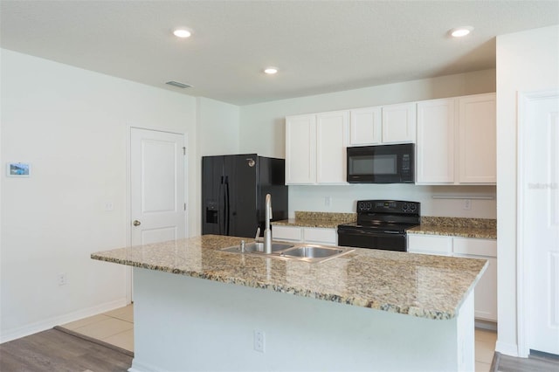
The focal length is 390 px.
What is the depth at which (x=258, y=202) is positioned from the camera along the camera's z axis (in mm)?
4469

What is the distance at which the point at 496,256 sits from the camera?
3.20 meters

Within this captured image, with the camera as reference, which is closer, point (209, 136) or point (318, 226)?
point (318, 226)

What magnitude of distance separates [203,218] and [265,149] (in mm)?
1266

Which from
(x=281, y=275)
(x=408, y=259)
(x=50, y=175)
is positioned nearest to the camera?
(x=281, y=275)

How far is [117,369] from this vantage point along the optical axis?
8.86ft

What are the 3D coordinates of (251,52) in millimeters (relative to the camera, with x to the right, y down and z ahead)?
(-233, -1126, 3277)

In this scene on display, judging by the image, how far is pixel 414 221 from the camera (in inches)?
162

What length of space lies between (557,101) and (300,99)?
2844 millimetres

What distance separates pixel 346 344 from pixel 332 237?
7.57 ft

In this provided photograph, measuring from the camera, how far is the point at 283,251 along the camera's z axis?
2520mm

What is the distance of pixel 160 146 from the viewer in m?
4.54

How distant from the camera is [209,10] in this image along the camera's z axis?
8.13 ft

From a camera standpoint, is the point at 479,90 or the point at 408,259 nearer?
the point at 408,259

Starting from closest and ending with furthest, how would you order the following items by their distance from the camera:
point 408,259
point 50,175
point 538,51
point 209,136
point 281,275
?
1. point 281,275
2. point 408,259
3. point 538,51
4. point 50,175
5. point 209,136

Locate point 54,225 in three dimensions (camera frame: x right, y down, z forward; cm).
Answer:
(-207, 37, 356)

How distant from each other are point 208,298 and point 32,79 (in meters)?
2.62

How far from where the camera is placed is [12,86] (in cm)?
328

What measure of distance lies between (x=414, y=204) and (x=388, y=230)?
0.60m

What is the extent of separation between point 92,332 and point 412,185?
11.3 ft

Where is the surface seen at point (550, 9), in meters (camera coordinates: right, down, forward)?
(1.74, -1.13, 2.48)

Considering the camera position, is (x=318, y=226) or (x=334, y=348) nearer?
(x=334, y=348)

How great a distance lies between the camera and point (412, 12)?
8.26 feet
